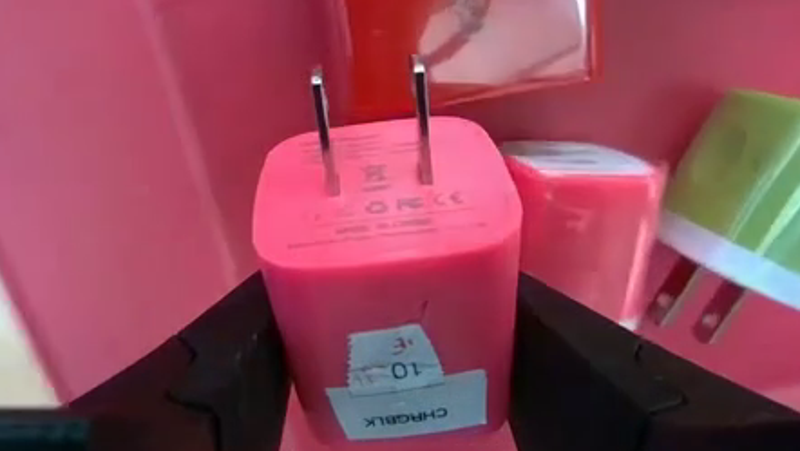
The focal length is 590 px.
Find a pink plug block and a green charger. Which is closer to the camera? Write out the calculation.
Pink plug block: pixel (388, 254), depth: about 7.0 cm
Green charger: pixel (790, 176), depth: about 10.2 cm
Comparison: 7.0 < 10.2
Closer: pink plug block
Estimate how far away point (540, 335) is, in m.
0.08
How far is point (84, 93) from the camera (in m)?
0.12
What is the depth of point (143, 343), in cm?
14.0
